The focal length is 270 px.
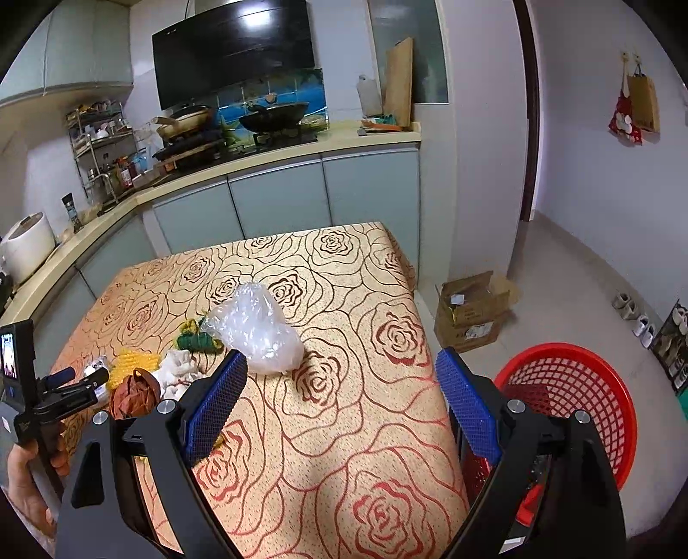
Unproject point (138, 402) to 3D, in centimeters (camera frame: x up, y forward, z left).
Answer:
(-10.2, 15.8, 17.2)

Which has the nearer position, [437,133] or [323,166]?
[437,133]

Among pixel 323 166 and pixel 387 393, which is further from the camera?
pixel 323 166

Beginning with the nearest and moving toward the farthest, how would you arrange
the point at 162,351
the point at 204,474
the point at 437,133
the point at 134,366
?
the point at 204,474 → the point at 134,366 → the point at 162,351 → the point at 437,133

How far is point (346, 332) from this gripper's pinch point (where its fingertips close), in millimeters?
159

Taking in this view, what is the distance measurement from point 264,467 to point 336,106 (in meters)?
1.557

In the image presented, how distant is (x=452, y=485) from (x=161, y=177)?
1.549 m

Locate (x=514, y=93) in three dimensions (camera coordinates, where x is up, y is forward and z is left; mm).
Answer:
(621, 557, -564)

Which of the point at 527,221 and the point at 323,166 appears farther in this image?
the point at 527,221

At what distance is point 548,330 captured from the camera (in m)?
0.983

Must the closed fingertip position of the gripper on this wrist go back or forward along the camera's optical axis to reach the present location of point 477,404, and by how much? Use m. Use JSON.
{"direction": "back", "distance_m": 0.057}

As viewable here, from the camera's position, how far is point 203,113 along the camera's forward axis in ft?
2.918

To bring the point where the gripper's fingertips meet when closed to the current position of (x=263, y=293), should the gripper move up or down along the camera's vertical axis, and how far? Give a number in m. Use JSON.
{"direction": "up", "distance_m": 0.027}

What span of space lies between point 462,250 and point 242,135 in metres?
1.283

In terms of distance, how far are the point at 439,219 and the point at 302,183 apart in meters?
0.535

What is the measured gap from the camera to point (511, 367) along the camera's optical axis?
21.7 cm

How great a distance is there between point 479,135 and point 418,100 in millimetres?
314

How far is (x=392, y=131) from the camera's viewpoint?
0.942 m

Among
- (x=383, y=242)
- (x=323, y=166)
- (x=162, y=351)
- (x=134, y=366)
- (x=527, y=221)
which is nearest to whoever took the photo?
(x=134, y=366)

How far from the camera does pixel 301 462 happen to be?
0.177 m

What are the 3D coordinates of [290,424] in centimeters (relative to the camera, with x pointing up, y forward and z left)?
(-12.4, 20.6, 4.5)

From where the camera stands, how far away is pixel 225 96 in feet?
3.569

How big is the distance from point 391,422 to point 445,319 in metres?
0.850

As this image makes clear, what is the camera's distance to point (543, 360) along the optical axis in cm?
22.8

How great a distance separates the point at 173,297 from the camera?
0.382m

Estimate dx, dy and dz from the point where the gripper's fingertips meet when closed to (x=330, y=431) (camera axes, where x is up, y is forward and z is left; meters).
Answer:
(-0.088, 0.069, 0.010)

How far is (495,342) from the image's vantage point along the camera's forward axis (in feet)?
3.303
